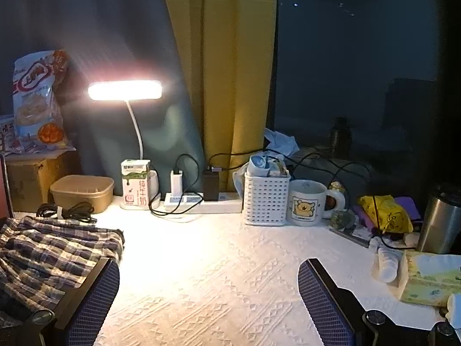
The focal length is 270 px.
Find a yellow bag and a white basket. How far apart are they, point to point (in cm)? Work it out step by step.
Yellow bag: pixel (393, 220), depth ≈ 47.5 cm
White basket: pixel (265, 196), depth ≈ 56.5 cm
Offset in the image plane ≈ 27.9 cm
Depth offset = 56.5 − 47.5 = 9.0 cm
Total distance = √(offset in the image plane² + depth offset²) = √(27.9² + 9.0²) = 29.3 cm
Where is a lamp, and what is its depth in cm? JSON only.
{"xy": [125, 90], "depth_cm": 50.5}
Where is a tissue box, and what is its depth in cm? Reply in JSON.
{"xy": [415, 288], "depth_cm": 30.1}
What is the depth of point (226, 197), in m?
0.66
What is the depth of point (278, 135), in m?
0.64
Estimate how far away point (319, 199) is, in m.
0.56
